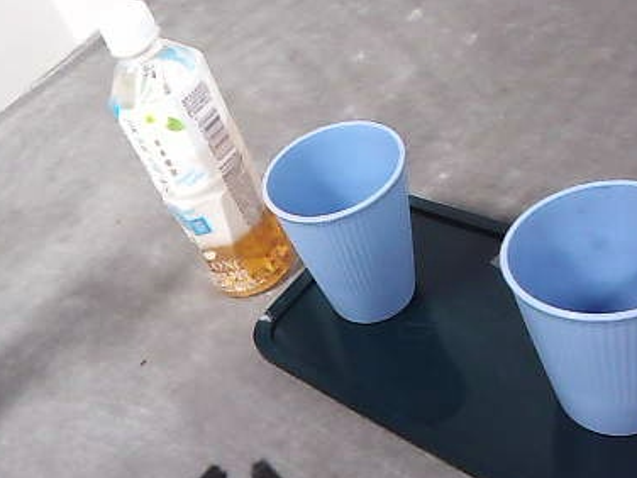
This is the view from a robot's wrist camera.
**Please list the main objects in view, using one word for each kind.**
Bottle, cups, tray

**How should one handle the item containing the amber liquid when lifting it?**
Grip its middle gently, keeping it upright.

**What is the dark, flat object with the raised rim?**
It is a tray.

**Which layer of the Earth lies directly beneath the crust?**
The mantle

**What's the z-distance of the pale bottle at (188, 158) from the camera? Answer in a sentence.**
It's 479 mm away.

